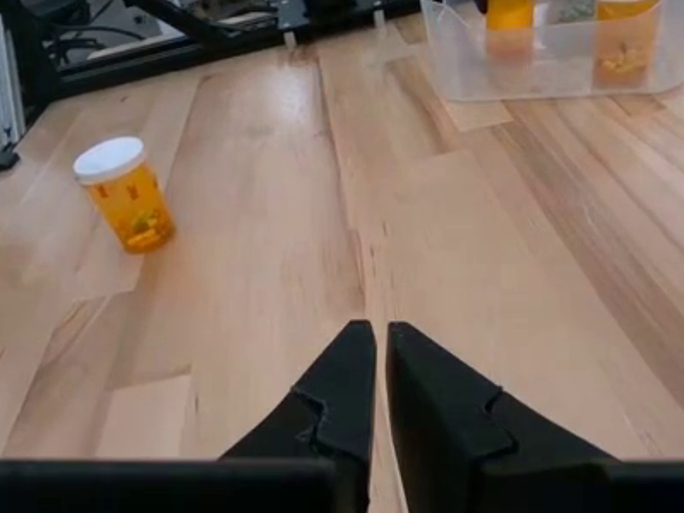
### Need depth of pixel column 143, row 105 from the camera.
Its depth is about 0.60 m.

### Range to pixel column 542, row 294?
The camera is 0.28 m from pixel column 542, row 294.

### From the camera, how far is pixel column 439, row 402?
Maybe 0.07 m.

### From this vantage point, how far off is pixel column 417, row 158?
I'd say 0.40 m.

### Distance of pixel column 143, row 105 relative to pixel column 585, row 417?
Straight line: 0.54 m.

